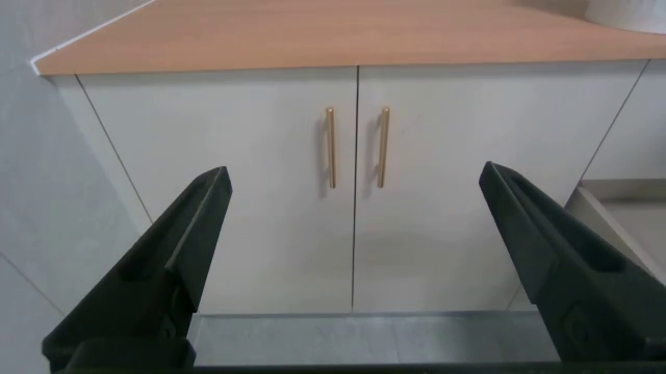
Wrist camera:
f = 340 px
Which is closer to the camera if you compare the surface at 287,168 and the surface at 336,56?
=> The surface at 336,56.
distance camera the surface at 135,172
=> Roughly 59.1 cm.
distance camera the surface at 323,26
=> Roughly 61.1 cm.
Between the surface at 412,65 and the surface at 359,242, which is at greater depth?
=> The surface at 359,242.
